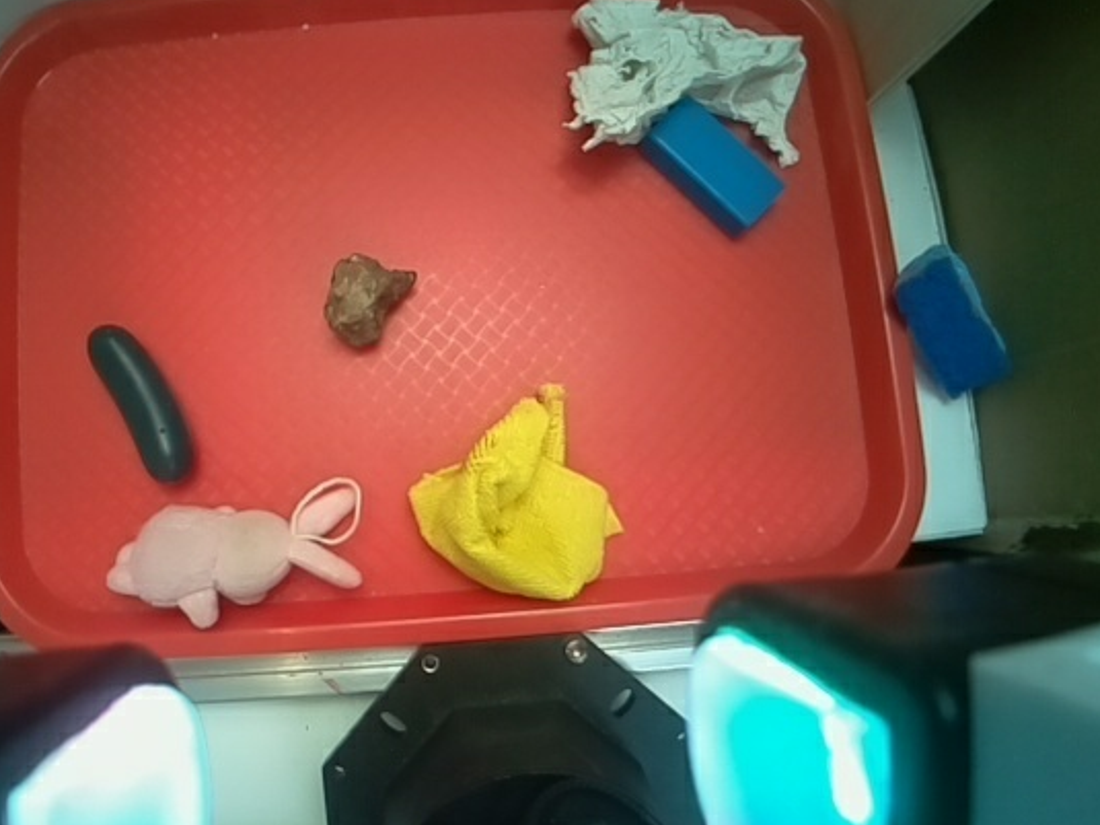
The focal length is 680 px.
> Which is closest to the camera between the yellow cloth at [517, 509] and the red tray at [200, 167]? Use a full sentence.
When the yellow cloth at [517, 509] and the red tray at [200, 167] are compared by distance to the camera, the closer is the yellow cloth.
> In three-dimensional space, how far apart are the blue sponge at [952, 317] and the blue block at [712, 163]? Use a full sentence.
The estimated distance from the blue block at [712, 163] to the blue sponge at [952, 317] is 5.0 inches.
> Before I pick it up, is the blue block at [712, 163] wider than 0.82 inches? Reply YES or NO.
YES
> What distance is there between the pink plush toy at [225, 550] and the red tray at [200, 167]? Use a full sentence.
The real-world distance between the pink plush toy at [225, 550] and the red tray at [200, 167] is approximately 7.3 inches.
